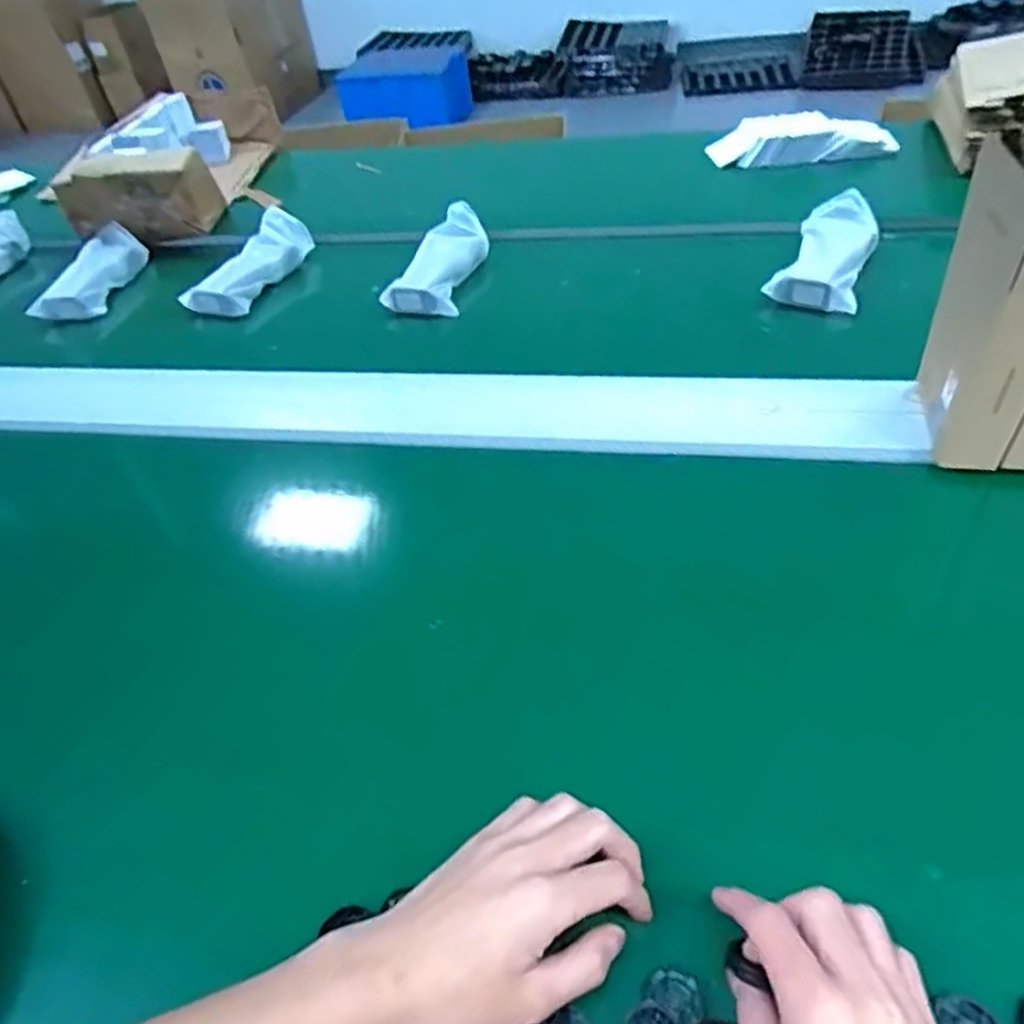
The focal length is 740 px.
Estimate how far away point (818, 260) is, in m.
0.856
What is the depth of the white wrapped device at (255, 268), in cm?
101.7
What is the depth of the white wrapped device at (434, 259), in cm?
96.9
